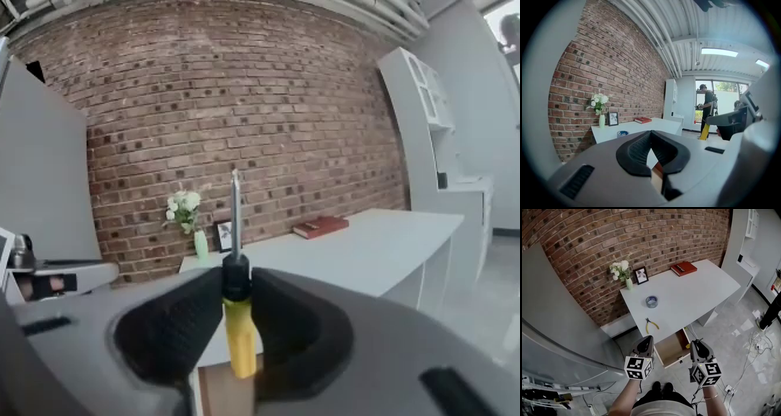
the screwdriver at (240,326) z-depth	11.6 cm
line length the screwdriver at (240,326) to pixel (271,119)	95.7 cm
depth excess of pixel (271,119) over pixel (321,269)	34.2 cm
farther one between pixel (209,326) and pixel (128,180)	Pixel (128,180)
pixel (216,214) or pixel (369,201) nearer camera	Pixel (216,214)
